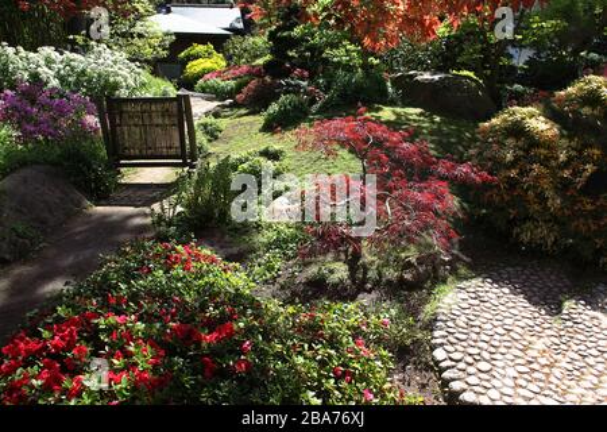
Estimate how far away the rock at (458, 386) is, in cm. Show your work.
Edge pixels: (447, 386), (467, 386)
True size ≈ 17.3 cm
Size in the image = 467 - 447 = 20 px
Focal length ≈ 520 px
Distance = focal length · true size / size in the image = 520 · 17.3 / 20 = 449.8 cm
